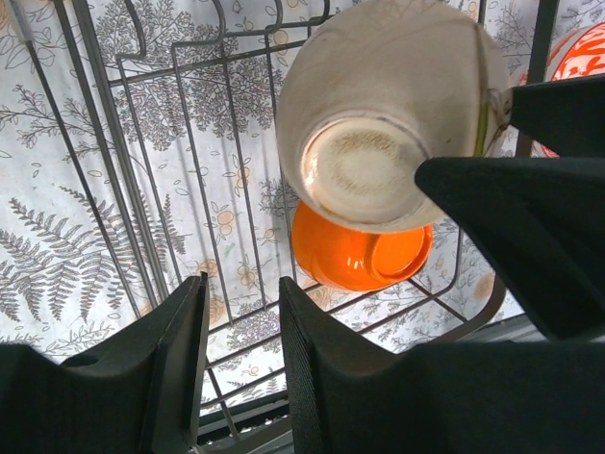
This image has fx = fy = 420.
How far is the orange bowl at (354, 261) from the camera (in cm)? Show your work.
Actual size ≈ 9.7 cm
Opposite edges: (291, 240), (423, 263)
Apparent size = √((423 - 291)² + (263 - 240)²) = 134 px
Depth = focal length · actual size / apparent size = 420 · 9.7 / 134 = 30.4 cm
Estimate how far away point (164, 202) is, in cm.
29.0
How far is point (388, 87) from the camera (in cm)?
16.6
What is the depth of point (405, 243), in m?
0.291
